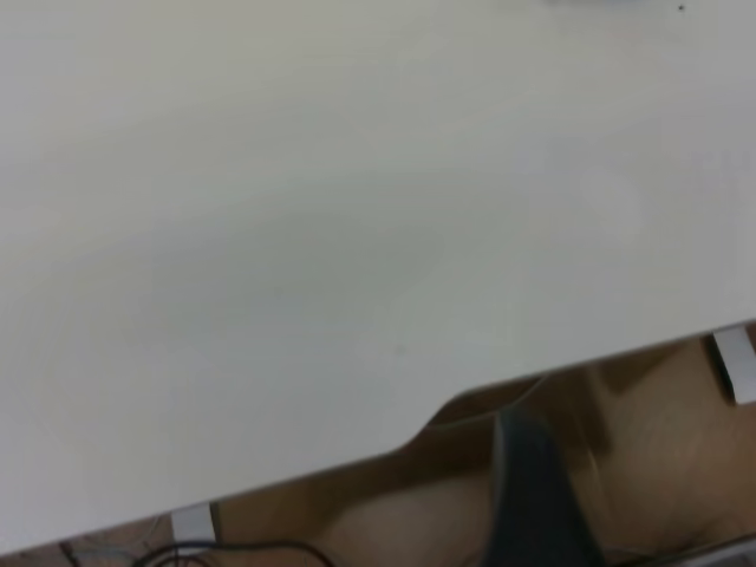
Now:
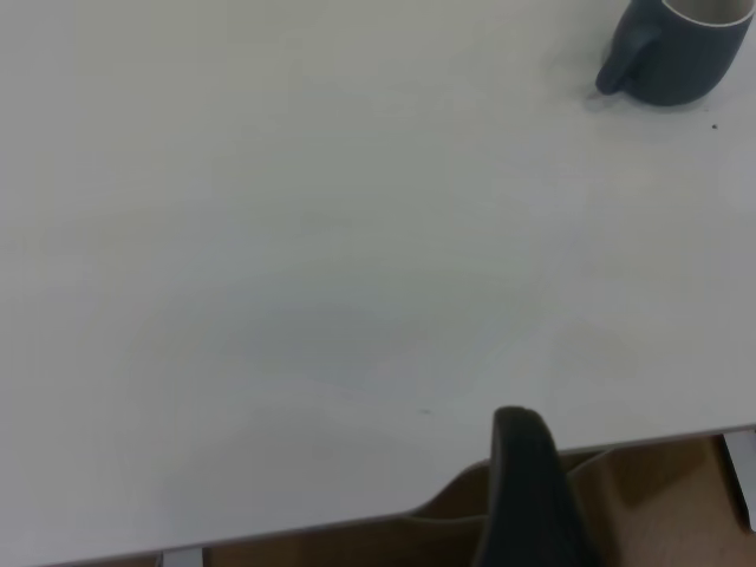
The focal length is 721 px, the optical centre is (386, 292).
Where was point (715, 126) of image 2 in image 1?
[682, 9]
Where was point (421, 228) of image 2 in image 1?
[384, 157]
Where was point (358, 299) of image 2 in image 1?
[326, 240]
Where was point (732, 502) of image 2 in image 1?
[716, 378]
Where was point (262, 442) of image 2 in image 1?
[246, 397]
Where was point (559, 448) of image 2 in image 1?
[544, 369]
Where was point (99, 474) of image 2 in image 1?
[84, 448]
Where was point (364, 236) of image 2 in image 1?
[325, 172]
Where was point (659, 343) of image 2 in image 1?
[637, 251]
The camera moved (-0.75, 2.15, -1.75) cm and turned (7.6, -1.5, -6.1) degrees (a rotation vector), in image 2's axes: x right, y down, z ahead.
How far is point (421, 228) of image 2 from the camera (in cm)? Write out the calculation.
Same point in image 1: (384, 157)
Lens distortion: small
Corrected for the turn = (384, 157) rotated by (-7.6, 1.5, 6.1) degrees = (412, 255)
Parallax in y = 255 - 228 = 27 px
Pixels from centre = 255 - 292 = -37 px
Depth = (focal length × move down - pixels from centre × move ahead) / parallax = (721 × 2.15 - (-37) × (-1.75)) / 27 = (1550.15 - 64.75) / 27 = 1485.4 / 27 = 55.0 cm
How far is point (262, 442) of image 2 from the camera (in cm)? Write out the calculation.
Same point in image 1: (246, 397)
Lens distortion: small
Corrected for the turn = (246, 397) rotated by (-7.6, 1.5, 6.1) degrees = (246, 481)
Parallax in y = 481 - 442 = 39 px
Pixels from centre = 481 - 292 = 189 px
Depth = (focal length × move down - pixels from centre × move ahead) / parallax = (721 × 2.15 - 189 × (-1.75)) / 39 = (1550.15 - (-330.75)) / 39 = 1880.9 / 39 = 48.2 cm
